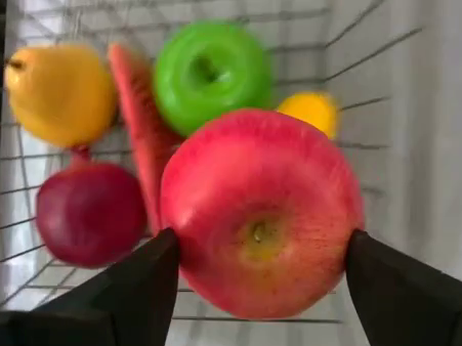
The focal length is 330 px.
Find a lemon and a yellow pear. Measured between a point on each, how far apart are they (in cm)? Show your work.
Lemon: pixel (310, 111), depth ≈ 21.5 cm
Yellow pear: pixel (60, 94), depth ≈ 21.9 cm
Difference across the image ≈ 16.5 cm
Depth difference = 21.9 - 21.5 = 0.4 cm
Distance = √(difference across the image² + depth difference²) = √(16.5² + 0.4²) = 16.5 cm
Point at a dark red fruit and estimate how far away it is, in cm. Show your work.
Pixel: (91, 214)
Edge pixels: (50, 253), (131, 173)
Size in pixels = √((131 - 50)² + (253 - 173)²) = 114 px
Real size ≈ 7.6 cm
Distance from the camera = focal length × real size / size in pixels = 330 × 7.6 / 114 = 22.0 cm
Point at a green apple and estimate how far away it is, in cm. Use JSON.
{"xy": [211, 74], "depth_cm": 19.8}
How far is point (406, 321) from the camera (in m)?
0.073
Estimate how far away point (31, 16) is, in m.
0.278
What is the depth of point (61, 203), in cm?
21.1
